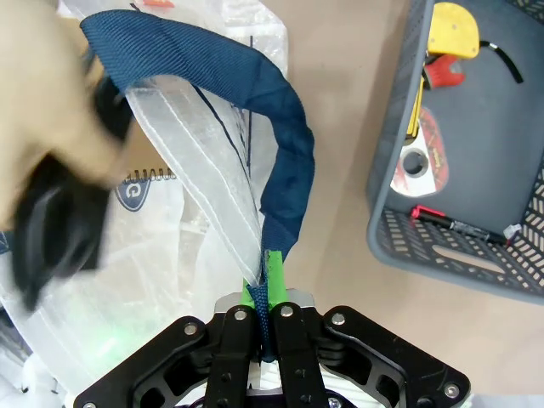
What distance separates the round disc at 416,156 from the camera? Give it in cm. Tell me briefly.
Approximately 30.6cm.
Could you estimate how far the red-and-black pen at 459,226 is from the camera? Give it in cm. Tell me briefly.
It's about 31.0cm away.
depth check: point 271,275 beyond point 415,294? Answer yes or no.
No.
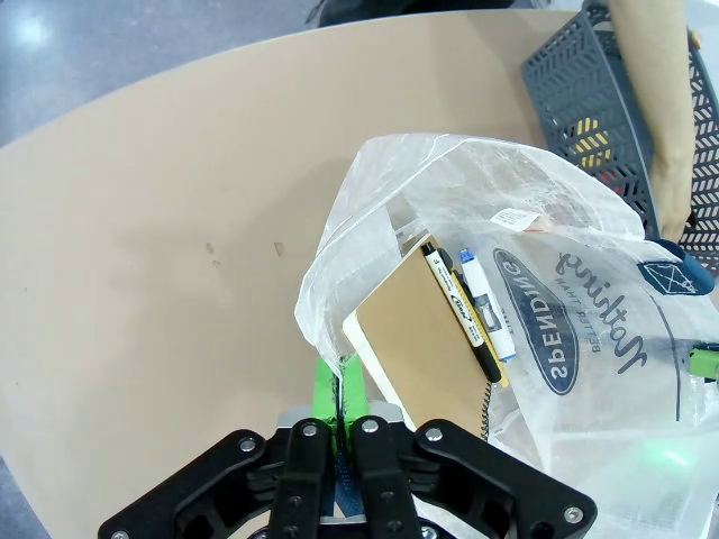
What distance separates point 238,203 from the camera? Give it in cm. Tell me briefly.
Approximately 33.0cm.
Could you estimate how far point 562,32 is from the camera? Give it in cm. Tell me briefly.
It's about 29.3cm away.
depth check: point 78,512 beyond point 331,450? Answer yes or no.
Yes.
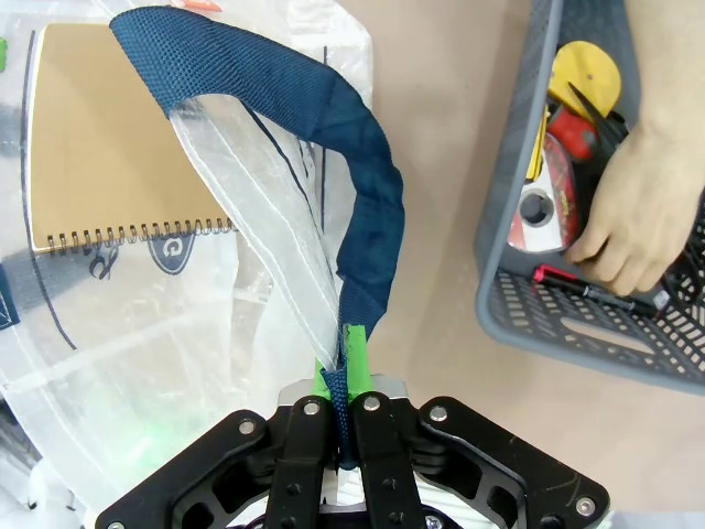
What distance separates point 412,312 from the camera? Give it in cm. Tell me briefly.
Approximately 34.8cm.
Could you estimate how far point 636,429 is from the camera? Give it in cm. Tell me briefly.
It's about 33.4cm away.
depth check: point 573,370 beyond point 495,427? Answer yes or no.
Yes.
